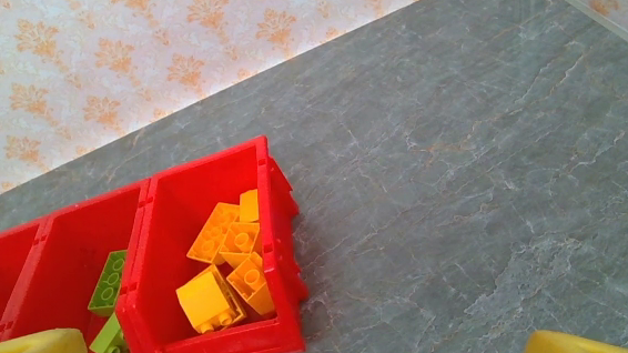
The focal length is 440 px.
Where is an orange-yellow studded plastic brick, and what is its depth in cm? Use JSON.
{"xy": [206, 244], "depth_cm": 38.9}
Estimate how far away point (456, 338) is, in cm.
30.0
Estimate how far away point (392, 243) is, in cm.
36.5
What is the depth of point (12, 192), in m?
0.66
